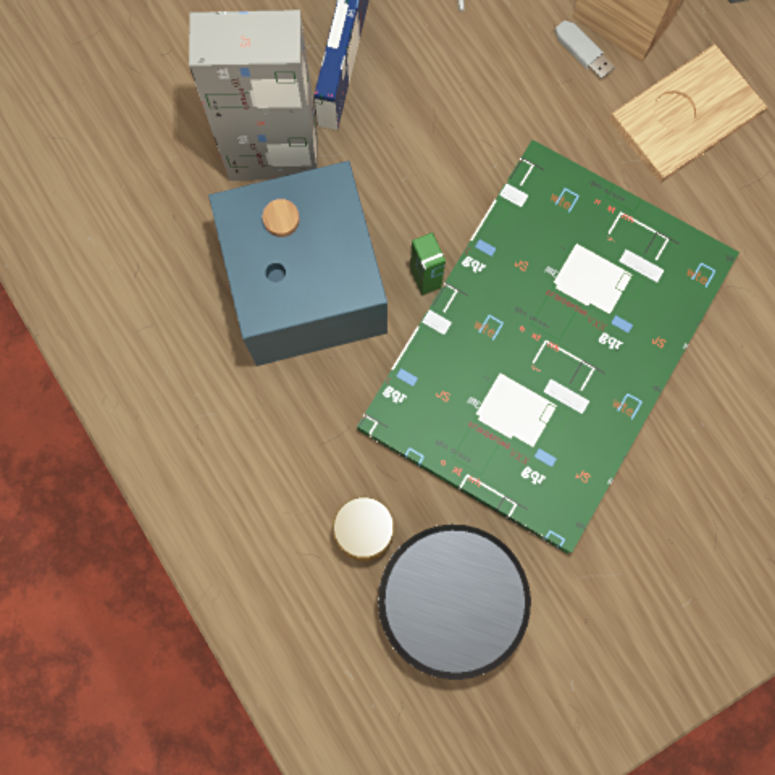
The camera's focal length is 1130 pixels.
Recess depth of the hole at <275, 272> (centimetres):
1.2 cm
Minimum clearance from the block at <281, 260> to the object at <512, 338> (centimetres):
1.5 cm
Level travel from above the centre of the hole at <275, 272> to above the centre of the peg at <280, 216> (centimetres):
3.1 cm
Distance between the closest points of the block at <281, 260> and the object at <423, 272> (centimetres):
2.3 cm
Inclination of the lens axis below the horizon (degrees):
78°
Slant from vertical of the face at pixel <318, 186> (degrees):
90°
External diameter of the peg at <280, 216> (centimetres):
2.0 cm
